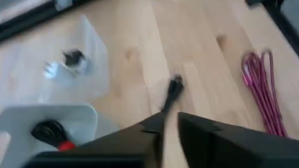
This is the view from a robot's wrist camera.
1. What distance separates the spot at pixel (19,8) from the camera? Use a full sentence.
Looking through the camera, the spot at pixel (19,8) is about 60.3 cm away.
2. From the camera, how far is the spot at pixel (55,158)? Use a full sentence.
From where the picture was taken, the spot at pixel (55,158) is about 3.9 cm away.
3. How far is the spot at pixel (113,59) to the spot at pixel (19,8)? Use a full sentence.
The actual distance between the spot at pixel (113,59) and the spot at pixel (19,8) is close to 49.9 cm.
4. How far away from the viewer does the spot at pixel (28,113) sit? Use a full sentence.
The image puts the spot at pixel (28,113) at a depth of 28.6 cm.
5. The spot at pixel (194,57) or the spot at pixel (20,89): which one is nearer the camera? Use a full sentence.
Of the spot at pixel (194,57) and the spot at pixel (20,89), the lower depth value goes to the spot at pixel (194,57).
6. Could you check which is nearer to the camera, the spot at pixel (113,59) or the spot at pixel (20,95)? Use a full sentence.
In this photo, of the spot at pixel (113,59) and the spot at pixel (20,95), the one closer to the camera is the spot at pixel (113,59).
